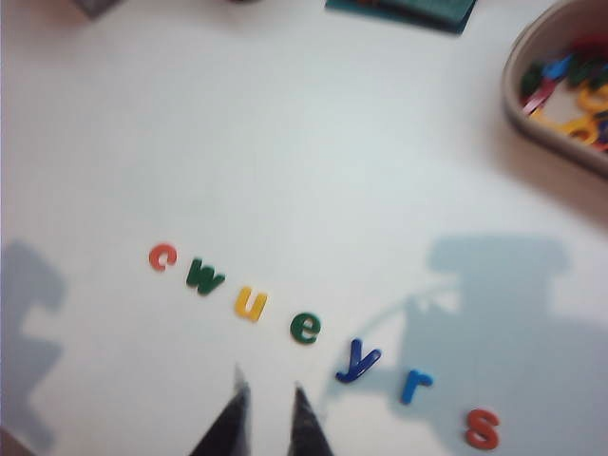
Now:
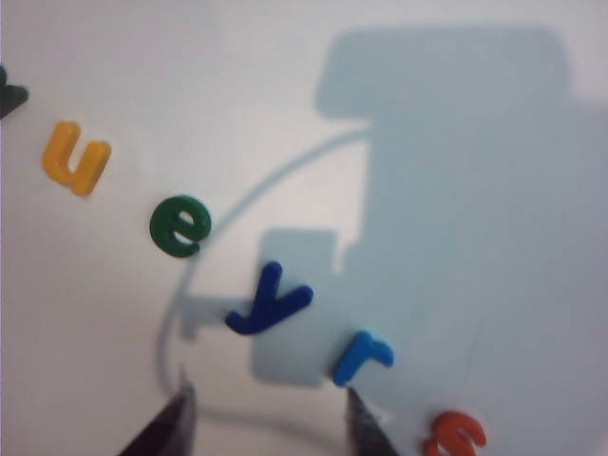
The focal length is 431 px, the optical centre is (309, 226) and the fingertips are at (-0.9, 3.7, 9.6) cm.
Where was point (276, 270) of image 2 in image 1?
[358, 343]
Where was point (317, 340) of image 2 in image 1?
[389, 381]
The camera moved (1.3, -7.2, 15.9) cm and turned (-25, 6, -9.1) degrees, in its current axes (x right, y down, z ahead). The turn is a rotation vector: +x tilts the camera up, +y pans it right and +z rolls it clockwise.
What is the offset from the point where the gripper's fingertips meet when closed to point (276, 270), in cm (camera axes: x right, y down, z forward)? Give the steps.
In image 1: (358, 343)
Lens distortion: small
With the camera's turn undone = (358, 343) rotated by (25, -6, 9.1) degrees = (308, 154)
Disparity in y = 154 - 270 = -116 px
Pixels from centre = 154 - 226 = -72 px
Depth = (focal length × move down - pixels from centre × move ahead) / disparity = (431 × (-7.2) - (-72) × 15.9) / (-116) = (-3103.2 - (-1144.8)) / (-116) = -1958.4 / (-116) = 16.9 cm
Right of the camera = (x - centre x) × depth / focal length = (276 - 309) × 16.9 / 431 = -1.3 cm
Down from the camera = (y - centre y) × depth / focal length = (270 - 226) × 16.9 / 431 = 1.7 cm
From the fingertips = (right, down, depth) - fingertips = (-1.3, 1.7, 16.9) - (-0.9, 3.7, 9.6) = (-0.4, -2.0, 7.3) cm
Between the fingers? no
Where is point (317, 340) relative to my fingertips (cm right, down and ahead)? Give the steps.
In image 1: (389, 381)
Lens distortion: small
With the camera's turn undone = (389, 381) rotated by (25, -6, 9.1) degrees = (330, 193)
Disparity in y = 193 - 340 = -147 px
Pixels from centre = 193 - 226 = -33 px
Depth = (focal length × move down - pixels from centre × move ahead) / disparity = (431 × (-7.2) - (-33) × 15.9) / (-147) = (-3103.2 - (-524.7)) / (-147) = -2578.5 / (-147) = 17.5 cm
Right of the camera = (x - centre x) × depth / focal length = (317 - 309) × 17.5 / 431 = 0.3 cm
Down from the camera = (y - centre y) × depth / focal length = (340 - 226) × 17.5 / 431 = 4.6 cm
From the fingertips = (right, down, depth) - fingertips = (0.3, 4.6, 17.5) - (-0.9, 3.7, 9.6) = (1.2, 0.9, 7.9) cm
Between the fingers? no
